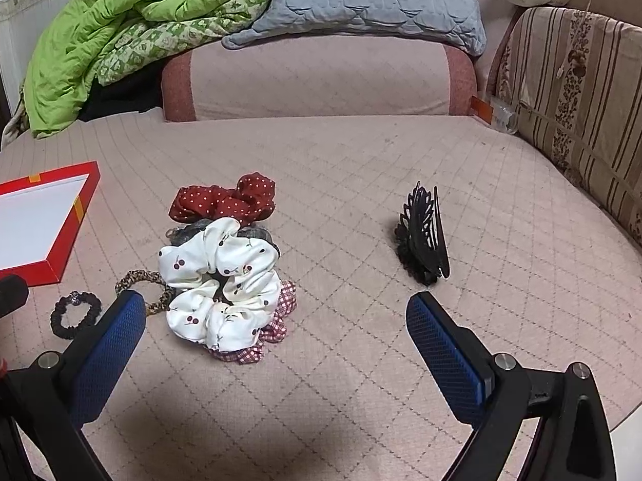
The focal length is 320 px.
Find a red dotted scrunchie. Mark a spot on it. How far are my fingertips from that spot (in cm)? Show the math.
Where the fingertips would meet: pixel (279, 288), depth ≈ 12.9 cm
Red dotted scrunchie: pixel (226, 200), depth ≈ 26.0 cm
Forward = object depth - fingertip depth = 26.0 - 12.9 = 13.1 cm
Right of the fingertips ≈ -4.3 cm
Down from the fingertips ≈ -3.8 cm
Straight-line distance = sqrt(forward^2 + right^2 + down^2) = sqrt(13.1^2 + (-4.3)^2 + (-3.8)^2) = 14.3 cm
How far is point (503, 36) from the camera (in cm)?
55.0
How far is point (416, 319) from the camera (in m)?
0.10
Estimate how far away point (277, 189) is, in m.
0.42
